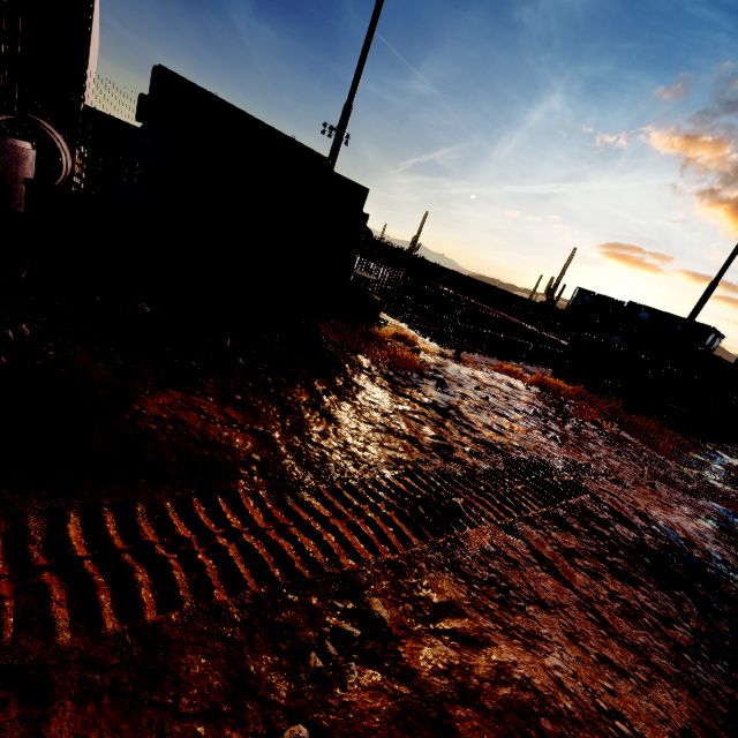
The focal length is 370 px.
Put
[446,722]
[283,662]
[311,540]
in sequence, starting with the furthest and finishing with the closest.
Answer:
1. [311,540]
2. [283,662]
3. [446,722]

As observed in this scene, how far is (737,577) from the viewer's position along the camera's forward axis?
415 centimetres

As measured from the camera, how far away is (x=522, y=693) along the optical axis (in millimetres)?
1716

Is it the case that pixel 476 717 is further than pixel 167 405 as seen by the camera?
No

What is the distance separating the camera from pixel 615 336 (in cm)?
3014

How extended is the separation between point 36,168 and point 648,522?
3484 centimetres

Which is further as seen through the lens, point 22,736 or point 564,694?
point 564,694

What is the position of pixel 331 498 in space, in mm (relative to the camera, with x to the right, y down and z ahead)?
(-273, 946, 2689)

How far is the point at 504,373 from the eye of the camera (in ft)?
32.7

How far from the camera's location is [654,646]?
267 centimetres

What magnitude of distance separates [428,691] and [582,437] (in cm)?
663

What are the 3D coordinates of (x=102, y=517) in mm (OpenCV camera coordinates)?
(-1404, 780, 1941)

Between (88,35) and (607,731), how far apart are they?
40.3 metres

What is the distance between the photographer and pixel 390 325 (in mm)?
10211

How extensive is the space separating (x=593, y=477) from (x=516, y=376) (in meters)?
4.97

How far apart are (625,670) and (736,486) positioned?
355 inches

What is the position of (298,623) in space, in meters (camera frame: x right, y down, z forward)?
(-0.36, 1.28, 1.85)

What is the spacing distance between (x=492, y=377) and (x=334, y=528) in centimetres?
729

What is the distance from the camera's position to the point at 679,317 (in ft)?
95.0

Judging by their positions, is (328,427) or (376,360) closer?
(328,427)

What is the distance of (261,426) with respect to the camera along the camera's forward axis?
3318mm

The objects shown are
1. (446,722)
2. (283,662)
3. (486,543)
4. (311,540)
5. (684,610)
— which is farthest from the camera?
(684,610)

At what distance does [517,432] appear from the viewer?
231 inches
